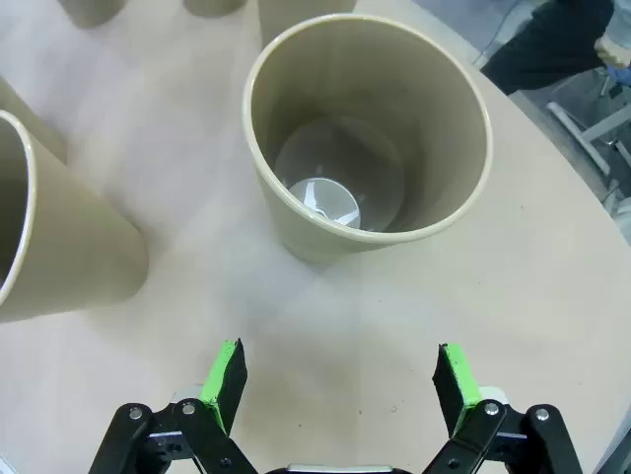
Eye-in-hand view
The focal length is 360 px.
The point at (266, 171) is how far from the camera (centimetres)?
9.7

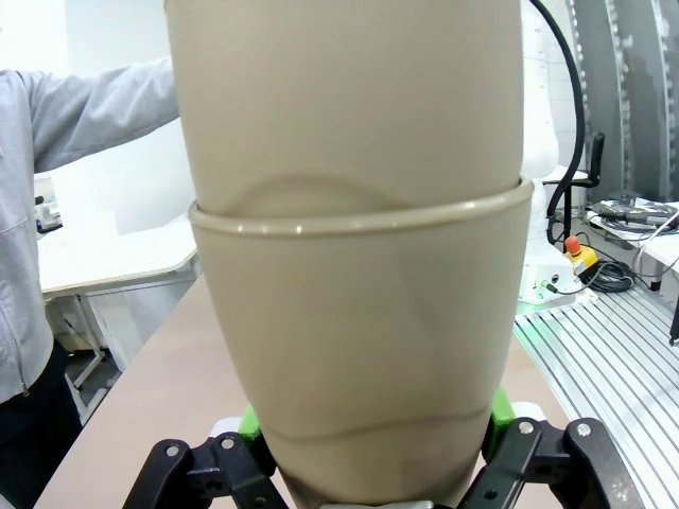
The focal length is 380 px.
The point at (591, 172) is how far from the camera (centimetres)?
223.6

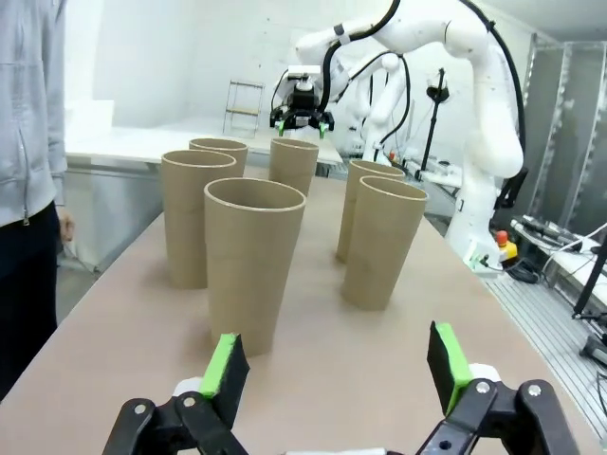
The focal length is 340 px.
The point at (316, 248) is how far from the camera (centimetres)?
58.6

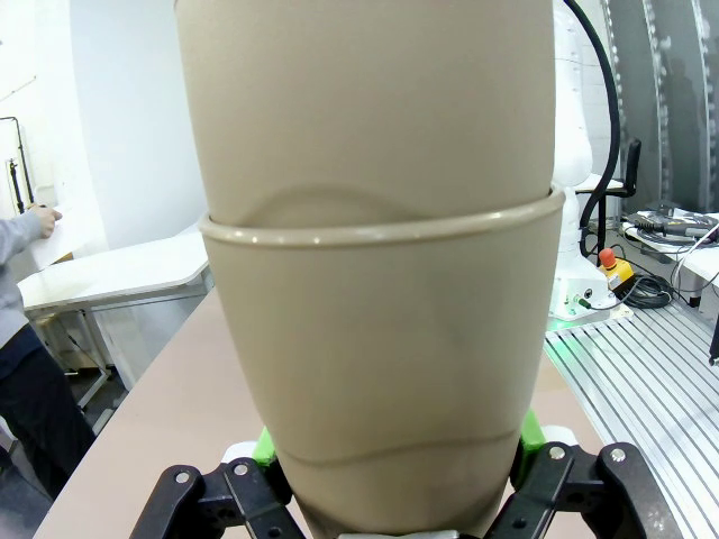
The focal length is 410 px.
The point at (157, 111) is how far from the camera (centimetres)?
223.4

